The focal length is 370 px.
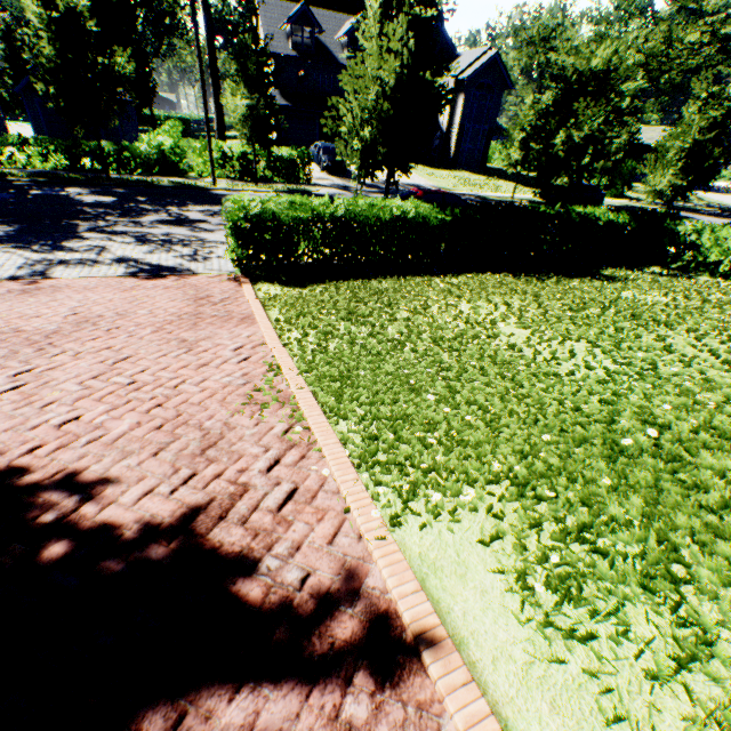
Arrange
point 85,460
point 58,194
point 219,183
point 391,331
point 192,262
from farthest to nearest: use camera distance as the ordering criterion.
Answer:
point 219,183, point 58,194, point 192,262, point 391,331, point 85,460

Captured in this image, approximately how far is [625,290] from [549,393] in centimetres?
698

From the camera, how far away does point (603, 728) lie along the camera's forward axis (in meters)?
1.76

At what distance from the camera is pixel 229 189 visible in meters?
19.1

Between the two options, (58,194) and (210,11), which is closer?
(58,194)

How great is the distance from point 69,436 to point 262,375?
2005 millimetres

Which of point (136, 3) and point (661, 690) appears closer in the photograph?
point (661, 690)

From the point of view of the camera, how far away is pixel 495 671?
79.0 inches

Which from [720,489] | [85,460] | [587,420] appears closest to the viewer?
[720,489]

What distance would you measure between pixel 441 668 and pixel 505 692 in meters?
0.36

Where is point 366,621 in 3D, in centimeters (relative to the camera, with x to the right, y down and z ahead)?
(0, 152, 217)

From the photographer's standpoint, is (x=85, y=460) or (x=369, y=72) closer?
(x=85, y=460)

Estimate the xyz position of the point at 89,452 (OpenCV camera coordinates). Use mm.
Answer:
(-2466, 781, 3268)

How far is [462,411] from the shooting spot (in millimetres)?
4109

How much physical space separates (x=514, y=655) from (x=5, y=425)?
185 inches

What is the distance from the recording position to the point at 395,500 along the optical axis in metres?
2.86

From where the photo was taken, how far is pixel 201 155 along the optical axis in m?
21.6

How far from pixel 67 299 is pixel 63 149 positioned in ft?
60.0

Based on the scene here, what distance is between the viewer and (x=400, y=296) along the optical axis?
793 centimetres

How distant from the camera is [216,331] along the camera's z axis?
19.4 feet

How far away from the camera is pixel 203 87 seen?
16938mm

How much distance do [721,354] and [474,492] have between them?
5.47 m

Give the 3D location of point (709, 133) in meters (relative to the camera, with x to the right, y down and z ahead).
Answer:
(14.12, -9.53, 14.98)
